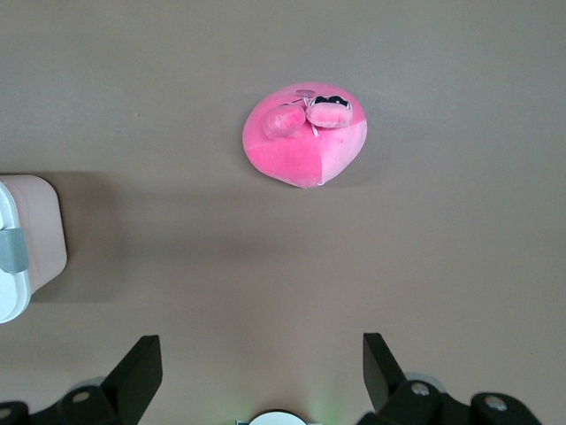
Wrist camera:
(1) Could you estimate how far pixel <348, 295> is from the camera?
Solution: About 64.4 cm.
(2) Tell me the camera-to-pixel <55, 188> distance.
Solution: About 62.0 cm.
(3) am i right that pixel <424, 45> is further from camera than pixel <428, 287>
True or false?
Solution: False.
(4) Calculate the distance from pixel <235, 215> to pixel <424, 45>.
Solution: About 42.2 cm.
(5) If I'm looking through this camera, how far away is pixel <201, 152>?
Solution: About 59.7 cm.
